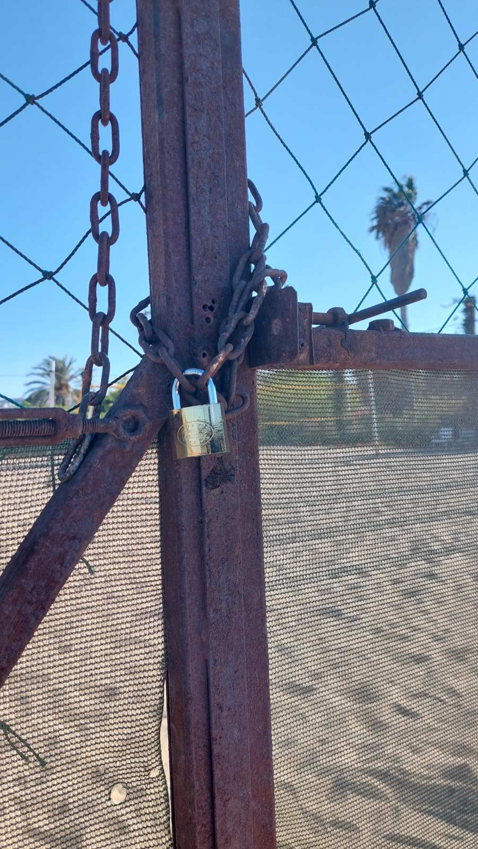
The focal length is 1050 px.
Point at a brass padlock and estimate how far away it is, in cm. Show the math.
Pixel: (199, 424)
Edge pixels: (189, 369), (203, 456)
Size in the image = √((203 − 189)² + (456 − 369)²) = 88 px
Real size ≈ 7.4 cm
Distance from the camera = focal length × real size ÷ size in the image = 1050 × 7.4 ÷ 88 = 88.3 cm
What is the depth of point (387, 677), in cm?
112.9
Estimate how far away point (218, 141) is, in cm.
96.6
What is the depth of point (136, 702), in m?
0.958
